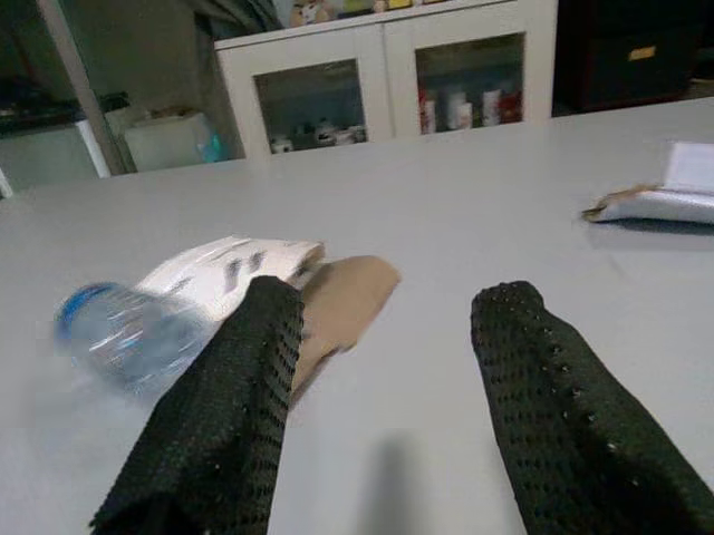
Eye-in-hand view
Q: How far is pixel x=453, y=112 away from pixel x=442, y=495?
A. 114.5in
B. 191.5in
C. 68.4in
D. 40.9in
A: D. 40.9in
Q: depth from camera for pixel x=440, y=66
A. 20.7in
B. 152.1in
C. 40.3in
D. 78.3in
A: C. 40.3in
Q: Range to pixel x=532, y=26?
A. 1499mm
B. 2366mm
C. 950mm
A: C. 950mm
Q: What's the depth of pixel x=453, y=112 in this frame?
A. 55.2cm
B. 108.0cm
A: B. 108.0cm
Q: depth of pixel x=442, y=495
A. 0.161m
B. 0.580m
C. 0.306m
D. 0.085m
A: A. 0.161m
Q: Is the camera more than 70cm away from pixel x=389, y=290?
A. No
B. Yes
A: A. No
